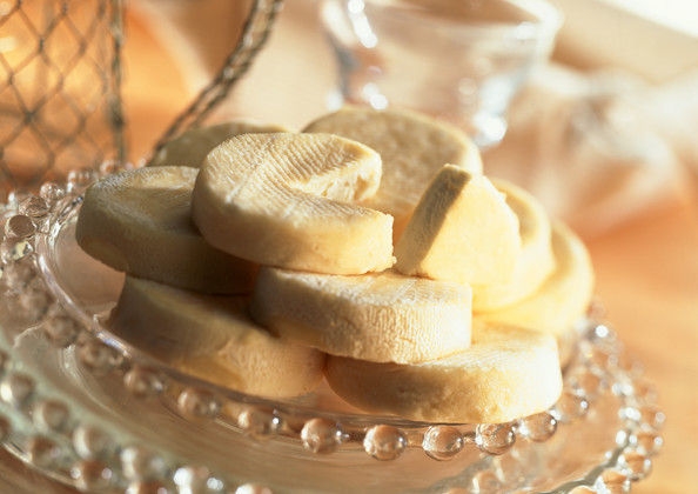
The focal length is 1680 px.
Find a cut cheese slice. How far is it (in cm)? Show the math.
Pixel: (460, 379)
Edges: (335, 391), (558, 372)
Span in the image = sqrt((558 - 335)^2 + (391 - 372)^2) = 224 px
Physical span ≈ 6.2 cm
Depth = focal length * physical span / span in the image = 1680 * 6.2 / 224 = 46.5 cm
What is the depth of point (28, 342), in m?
0.464
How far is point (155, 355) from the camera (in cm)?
45.5
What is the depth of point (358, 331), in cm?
44.9
